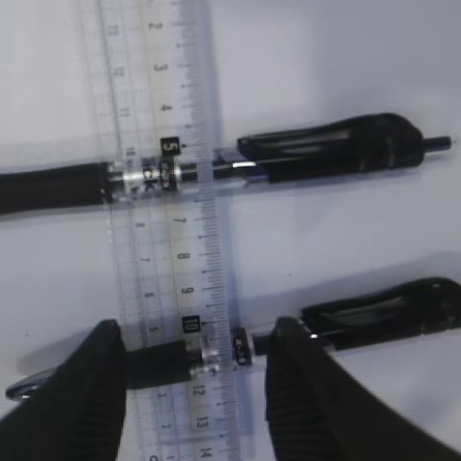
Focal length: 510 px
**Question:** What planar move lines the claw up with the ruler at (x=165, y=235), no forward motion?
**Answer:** left: 0.007 m, then up: 0.013 m

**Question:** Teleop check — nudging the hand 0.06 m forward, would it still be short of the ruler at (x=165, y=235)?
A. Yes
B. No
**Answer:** B

